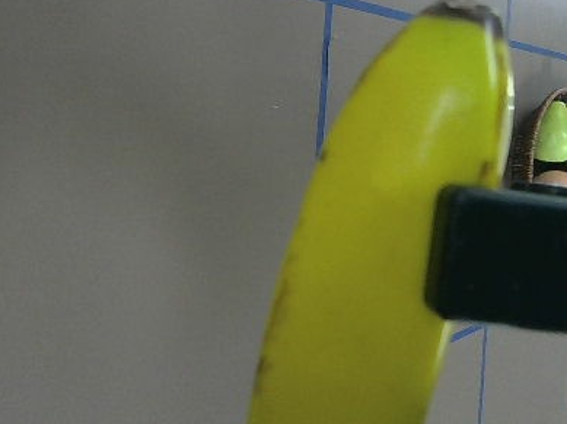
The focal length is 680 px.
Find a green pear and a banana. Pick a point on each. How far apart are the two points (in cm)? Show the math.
Green pear: at (556, 146), depth ≈ 95.9 cm
Banana: at (354, 343), depth ≈ 11.6 cm
Gap across the image ≈ 35.5 cm
Depth gap = 95.9 - 11.6 = 84.3 cm
Distance = sqrt(gap across the image^2 + depth gap^2) = sqrt(35.5^2 + 84.3^2) = 91.5 cm
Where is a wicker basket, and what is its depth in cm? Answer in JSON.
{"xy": [524, 166], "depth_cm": 96.8}
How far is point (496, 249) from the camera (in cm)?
10.6
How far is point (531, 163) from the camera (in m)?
0.958
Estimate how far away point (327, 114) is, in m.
0.662
